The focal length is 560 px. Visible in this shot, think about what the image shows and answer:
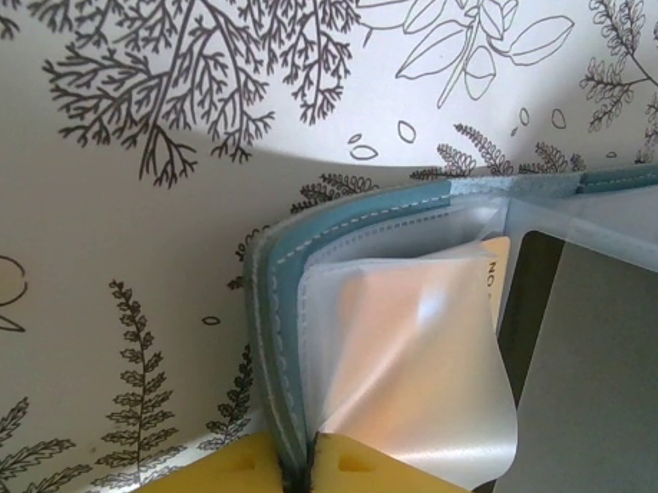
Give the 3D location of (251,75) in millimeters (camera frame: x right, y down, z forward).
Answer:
(-12, -25, 82)

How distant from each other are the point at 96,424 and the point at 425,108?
0.079m

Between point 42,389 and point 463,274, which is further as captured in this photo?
point 463,274

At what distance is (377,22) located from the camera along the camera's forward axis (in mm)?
93

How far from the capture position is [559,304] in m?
0.115

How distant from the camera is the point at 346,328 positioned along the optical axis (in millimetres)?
94

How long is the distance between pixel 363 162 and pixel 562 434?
0.229 ft

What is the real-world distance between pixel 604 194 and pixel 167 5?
10.9cm

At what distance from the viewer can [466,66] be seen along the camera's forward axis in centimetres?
10.9

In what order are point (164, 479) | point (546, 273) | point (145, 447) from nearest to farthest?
point (164, 479) < point (145, 447) < point (546, 273)

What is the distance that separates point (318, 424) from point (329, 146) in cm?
4.6

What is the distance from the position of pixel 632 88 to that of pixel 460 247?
0.247 ft

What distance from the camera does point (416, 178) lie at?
0.363 feet

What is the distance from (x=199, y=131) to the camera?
0.080 m

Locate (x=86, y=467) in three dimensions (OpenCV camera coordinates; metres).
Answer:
(-0.039, 0.036, 0.087)

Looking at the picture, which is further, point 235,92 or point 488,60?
point 488,60

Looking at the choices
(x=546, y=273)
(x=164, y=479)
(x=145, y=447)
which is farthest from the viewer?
(x=546, y=273)

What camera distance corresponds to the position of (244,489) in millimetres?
70

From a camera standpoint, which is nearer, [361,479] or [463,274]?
[361,479]

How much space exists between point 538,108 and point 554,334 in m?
0.049

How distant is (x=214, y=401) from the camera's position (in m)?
0.098

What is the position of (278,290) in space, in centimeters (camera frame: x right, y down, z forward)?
(-0.7, 0.6, 8.0)

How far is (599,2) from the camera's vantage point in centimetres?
12.7
